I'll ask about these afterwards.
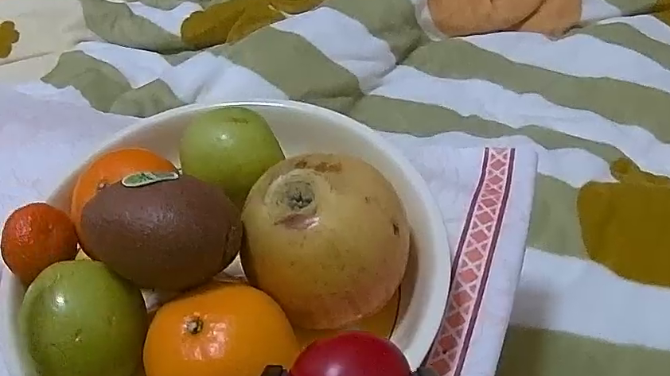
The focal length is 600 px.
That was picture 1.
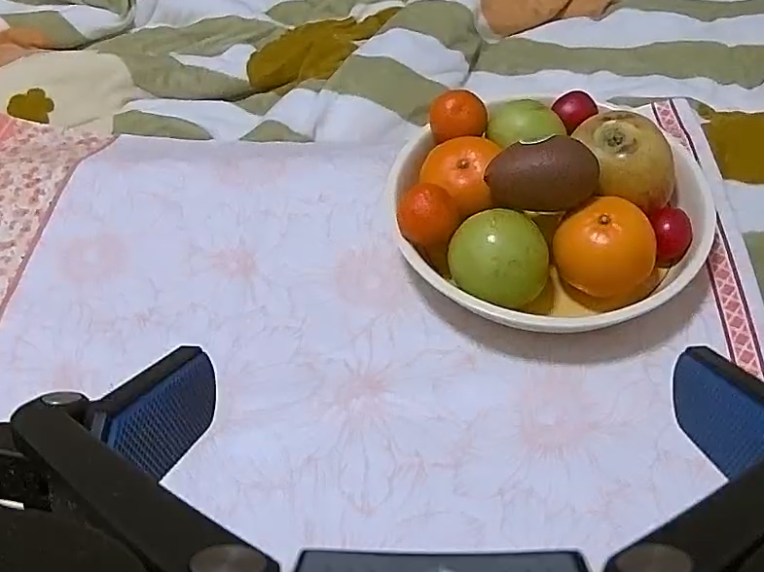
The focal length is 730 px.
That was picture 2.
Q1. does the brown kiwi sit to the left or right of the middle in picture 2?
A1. Right

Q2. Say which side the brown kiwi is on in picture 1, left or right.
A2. Left

